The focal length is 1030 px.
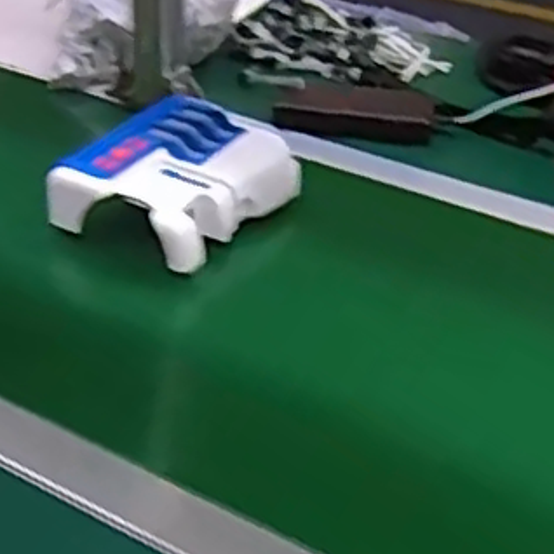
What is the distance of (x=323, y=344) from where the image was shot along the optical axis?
85.2cm

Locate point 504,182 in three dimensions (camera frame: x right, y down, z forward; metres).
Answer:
(0.204, -0.086, 0.928)

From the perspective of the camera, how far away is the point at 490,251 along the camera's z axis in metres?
0.834

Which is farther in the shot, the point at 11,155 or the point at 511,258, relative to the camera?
the point at 11,155

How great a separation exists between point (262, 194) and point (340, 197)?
6.9 centimetres

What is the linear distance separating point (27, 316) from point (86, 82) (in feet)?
0.941

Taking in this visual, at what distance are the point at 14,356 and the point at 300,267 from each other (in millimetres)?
261

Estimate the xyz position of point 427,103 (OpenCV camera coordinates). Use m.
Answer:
(0.148, -0.170, 1.002)

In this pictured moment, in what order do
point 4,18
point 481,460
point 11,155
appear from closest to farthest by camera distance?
point 481,460
point 4,18
point 11,155

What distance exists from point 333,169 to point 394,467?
0.244 m

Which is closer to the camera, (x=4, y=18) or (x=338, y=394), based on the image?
(x=338, y=394)

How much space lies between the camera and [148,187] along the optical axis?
2.556 feet

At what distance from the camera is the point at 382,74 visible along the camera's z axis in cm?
106.0

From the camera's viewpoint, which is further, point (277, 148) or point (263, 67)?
point (263, 67)

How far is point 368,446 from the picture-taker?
838 millimetres

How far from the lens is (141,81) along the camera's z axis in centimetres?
96.4

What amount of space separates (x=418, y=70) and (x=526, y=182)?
0.717 feet

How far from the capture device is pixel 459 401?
32.51 inches

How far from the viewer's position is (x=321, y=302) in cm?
85.4

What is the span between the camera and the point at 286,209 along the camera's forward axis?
85.0 centimetres

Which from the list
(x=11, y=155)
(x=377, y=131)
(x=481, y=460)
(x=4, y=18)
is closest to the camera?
(x=481, y=460)

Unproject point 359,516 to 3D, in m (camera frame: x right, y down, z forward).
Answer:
(0.064, 0.185, 0.826)

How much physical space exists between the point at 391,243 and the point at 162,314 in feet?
0.644
